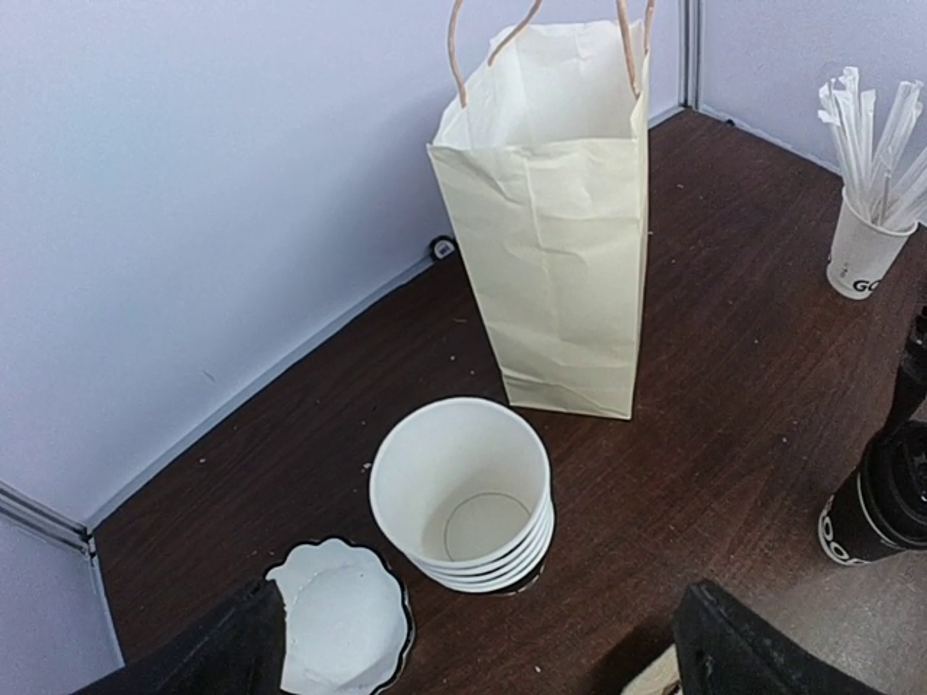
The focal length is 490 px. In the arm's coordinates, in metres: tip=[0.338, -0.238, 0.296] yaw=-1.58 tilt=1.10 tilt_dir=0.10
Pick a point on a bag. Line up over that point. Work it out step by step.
Bag: at (539, 148)
Going straight down, the gripper lands at: (559, 665)
Error right in the image: about 0.027 m (measured parallel to the ground, though from here the point appears left of the landing spot)
Error up in the image: about 0.198 m
Image right, in the arm's axes = (cos(yaw), sin(yaw)) = (cos(-1.58), sin(-1.58)) = (-0.009, -1.000)
Image up, in the arm's axes = (-sin(yaw), cos(yaw)) = (1.000, -0.009)
Move = error right * image right + error up * image up = 0.027 * (-0.009, -1.000) + 0.198 * (1.000, -0.009) = (0.198, -0.029) m
New position = tip + move = (0.338, -0.238) + (0.198, -0.029) = (0.536, -0.267) m
Distance to move = sqrt(0.198^2 + (-0.029)^2) = 0.200 m
Lined up before moving (within 0.02 m)? 0.200 >= 0.02, so no
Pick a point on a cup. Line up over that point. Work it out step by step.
Cup: at (461, 500)
Going straight down, the gripper lands at: (559, 665)
Error right in the image: about -0.056 m
Error up in the image: about 0.110 m
Image right, in the arm's axes = (cos(yaw), sin(yaw)) = (cos(-1.58), sin(-1.58)) = (-0.009, -1.000)
Image up, in the arm's axes = (-sin(yaw), cos(yaw)) = (1.000, -0.009)
Move = error right * image right + error up * image up = -0.056 * (-0.009, -1.000) + 0.110 * (1.000, -0.009) = (0.111, 0.055) m
New position = tip + move = (0.338, -0.238) + (0.111, 0.055) = (0.449, -0.183) m
Distance to move = sqrt(0.111^2 + 0.055^2) = 0.124 m
Lined up before moving (within 0.02 m)? 0.124 >= 0.02, so no
